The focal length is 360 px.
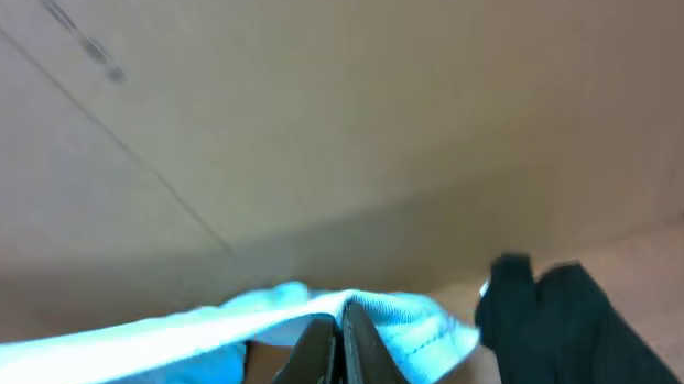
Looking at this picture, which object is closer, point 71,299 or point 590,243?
point 71,299

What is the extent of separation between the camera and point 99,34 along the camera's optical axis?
0.959 ft

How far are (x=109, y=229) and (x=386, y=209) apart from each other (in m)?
0.35

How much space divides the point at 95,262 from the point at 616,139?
27.52 inches

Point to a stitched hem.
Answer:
[403, 317]

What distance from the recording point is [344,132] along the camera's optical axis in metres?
0.39

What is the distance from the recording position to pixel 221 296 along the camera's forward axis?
22.70 inches

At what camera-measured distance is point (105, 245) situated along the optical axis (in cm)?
46.2

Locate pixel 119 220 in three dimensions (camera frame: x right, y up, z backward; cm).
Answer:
(-27.4, -3.5, -43.5)

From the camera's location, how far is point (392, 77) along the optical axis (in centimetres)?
35.2

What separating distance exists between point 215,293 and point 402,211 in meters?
0.33

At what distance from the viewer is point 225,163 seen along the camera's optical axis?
39.7cm

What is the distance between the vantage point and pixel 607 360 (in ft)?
1.54

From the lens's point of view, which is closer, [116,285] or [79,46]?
[79,46]

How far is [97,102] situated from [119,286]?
0.31 meters

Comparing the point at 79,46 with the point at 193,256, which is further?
the point at 193,256

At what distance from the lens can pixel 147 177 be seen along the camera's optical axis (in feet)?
1.30

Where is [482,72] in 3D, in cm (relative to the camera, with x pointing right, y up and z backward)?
(14.3, 12.1, -36.0)
